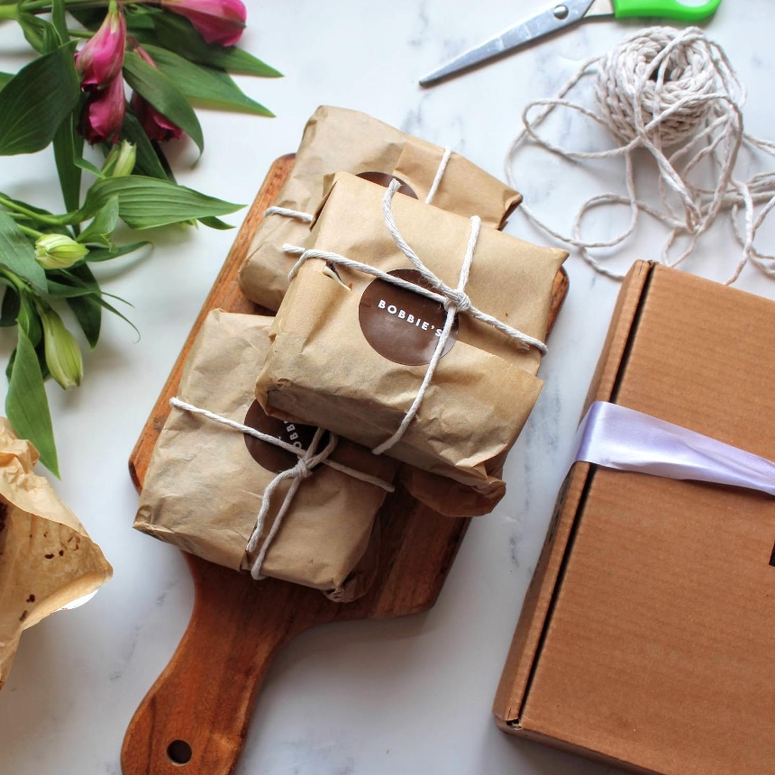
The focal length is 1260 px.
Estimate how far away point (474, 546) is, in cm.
47.1
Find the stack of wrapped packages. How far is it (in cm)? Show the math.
Location: (355, 361)
Edge pixels: (232, 567), (469, 163)
Size in the image = sqrt((469 - 232)^2 + (567 - 163)^2) = 468 px
Real size: about 15.0 cm
Depth = focal length * real size / size in the image = 1260 * 15.0 / 468 = 40.4 cm
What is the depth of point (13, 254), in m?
0.44
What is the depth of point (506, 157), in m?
0.49
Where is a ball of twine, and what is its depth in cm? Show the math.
Location: (657, 86)
Edge pixels: (596, 95), (720, 78)
Size in the image = sqrt((720 - 596)^2 + (95 - 78)^2) = 125 px
Real size: about 4.6 cm
Depth = focal length * real size / size in the image = 1260 * 4.6 / 125 = 46.4 cm
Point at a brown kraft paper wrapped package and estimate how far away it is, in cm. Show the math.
Location: (394, 336)
Edge pixels: (305, 245), (522, 422)
Size in the image = sqrt((522 - 305)^2 + (422 - 245)^2) = 280 px
Real size: about 8.6 cm
Depth = focal length * real size / size in the image = 1260 * 8.6 / 280 = 38.7 cm
